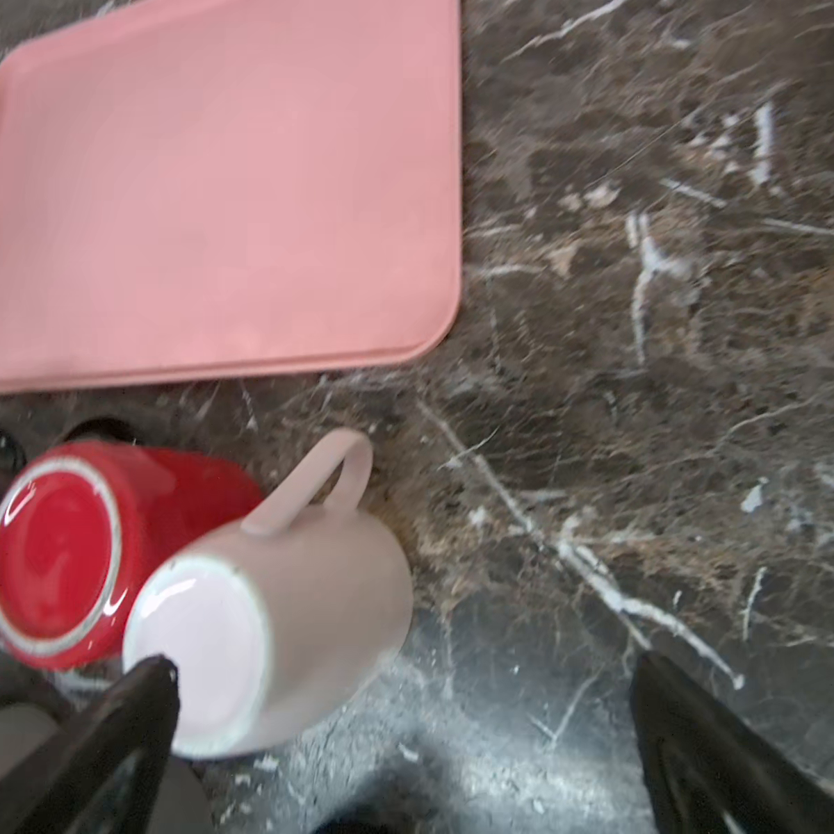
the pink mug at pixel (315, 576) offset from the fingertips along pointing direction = 5.6 cm
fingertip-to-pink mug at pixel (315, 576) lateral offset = left 3.0 cm
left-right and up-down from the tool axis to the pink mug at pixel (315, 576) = left 3.0 cm, down 2.9 cm
